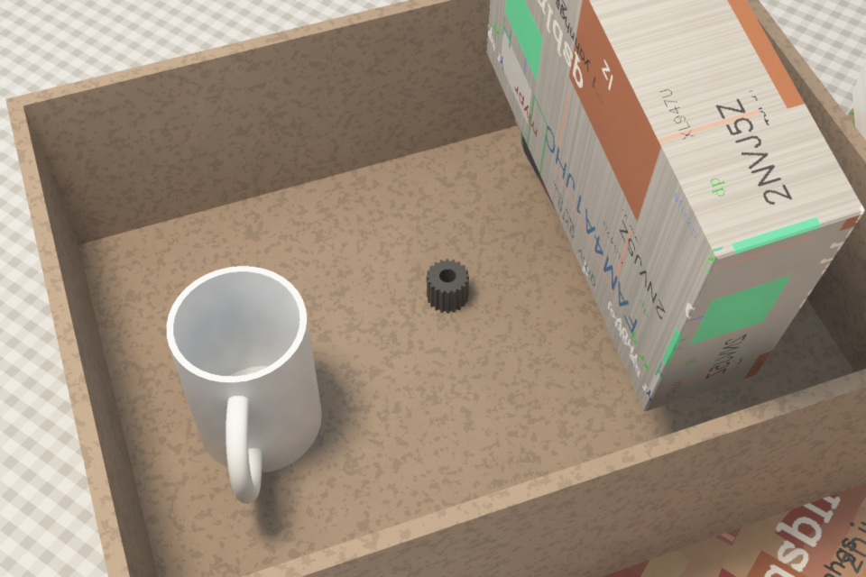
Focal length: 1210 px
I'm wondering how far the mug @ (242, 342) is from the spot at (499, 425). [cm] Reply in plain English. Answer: distance from the spot at (499, 425) to the mug @ (242, 342) is roughly 14.3 cm
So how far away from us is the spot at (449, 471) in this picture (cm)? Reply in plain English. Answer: As far as I can tell, the spot at (449, 471) is 63.0 cm from the camera.
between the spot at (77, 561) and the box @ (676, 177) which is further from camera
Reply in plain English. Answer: Ranking the spot at (77, 561) and the box @ (676, 177) by depth, the farther comes out as the spot at (77, 561).
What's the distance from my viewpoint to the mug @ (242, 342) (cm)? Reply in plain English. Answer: The photo places the mug @ (242, 342) at a depth of 64.1 cm.
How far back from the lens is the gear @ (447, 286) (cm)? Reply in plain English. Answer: The distance between the lens and the gear @ (447, 286) is 67.4 cm.
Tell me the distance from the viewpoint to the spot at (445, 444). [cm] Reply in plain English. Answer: As far as I can tell, the spot at (445, 444) is 63.9 cm from the camera.
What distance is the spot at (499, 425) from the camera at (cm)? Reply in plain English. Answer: The camera is separated from the spot at (499, 425) by 64.6 cm.
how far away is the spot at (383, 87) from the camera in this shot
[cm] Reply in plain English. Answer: The camera sees the spot at (383, 87) at a depth of 70.2 cm.
